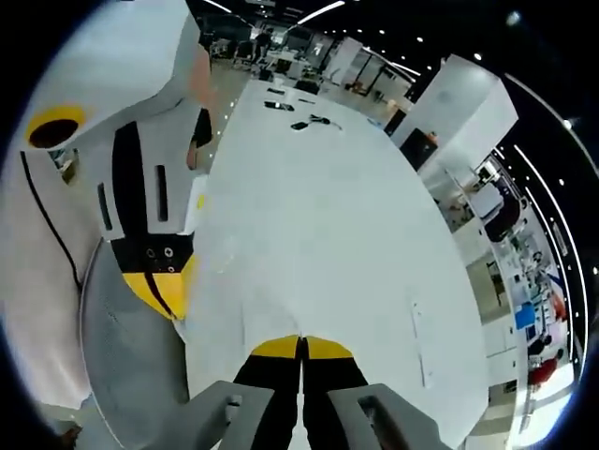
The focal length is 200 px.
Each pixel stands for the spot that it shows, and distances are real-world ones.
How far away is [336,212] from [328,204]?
34mm

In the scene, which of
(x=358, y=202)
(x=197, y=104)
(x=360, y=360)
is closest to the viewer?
(x=197, y=104)

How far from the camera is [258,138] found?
0.650 meters

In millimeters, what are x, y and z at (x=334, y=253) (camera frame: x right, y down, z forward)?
(86, 30, 494)

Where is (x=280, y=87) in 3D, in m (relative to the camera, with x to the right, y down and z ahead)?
(-0.147, -1.128, 1.127)

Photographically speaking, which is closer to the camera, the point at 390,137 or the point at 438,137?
the point at 438,137

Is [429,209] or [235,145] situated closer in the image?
[235,145]

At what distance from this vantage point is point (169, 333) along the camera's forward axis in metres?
0.272

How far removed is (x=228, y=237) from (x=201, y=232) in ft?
0.206

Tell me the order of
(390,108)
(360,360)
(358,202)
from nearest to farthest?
(360,360) < (358,202) < (390,108)

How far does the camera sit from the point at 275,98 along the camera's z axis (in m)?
0.953

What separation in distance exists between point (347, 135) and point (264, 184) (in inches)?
28.21

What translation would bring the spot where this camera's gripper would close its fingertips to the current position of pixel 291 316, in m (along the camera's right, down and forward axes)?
(-0.029, 0.092, 0.245)

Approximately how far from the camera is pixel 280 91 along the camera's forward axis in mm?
1074

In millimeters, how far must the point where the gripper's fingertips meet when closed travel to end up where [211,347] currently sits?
265

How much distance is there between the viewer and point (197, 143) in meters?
0.079

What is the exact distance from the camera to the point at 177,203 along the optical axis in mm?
75

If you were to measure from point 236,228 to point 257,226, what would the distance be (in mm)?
51

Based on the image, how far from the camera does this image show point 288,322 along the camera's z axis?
1.197ft

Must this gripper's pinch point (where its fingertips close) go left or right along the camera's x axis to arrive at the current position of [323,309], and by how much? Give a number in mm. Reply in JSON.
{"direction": "right", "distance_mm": 38}

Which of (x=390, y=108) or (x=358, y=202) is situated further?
(x=390, y=108)

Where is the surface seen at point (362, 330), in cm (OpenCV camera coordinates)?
(14.4, 20.5, 41.0)

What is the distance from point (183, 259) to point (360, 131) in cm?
132.7

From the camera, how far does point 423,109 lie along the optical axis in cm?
204.0

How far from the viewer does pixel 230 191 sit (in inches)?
18.77

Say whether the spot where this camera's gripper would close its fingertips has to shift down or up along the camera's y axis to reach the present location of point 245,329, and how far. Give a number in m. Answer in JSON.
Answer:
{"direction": "down", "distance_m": 0.105}

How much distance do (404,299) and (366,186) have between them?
452mm
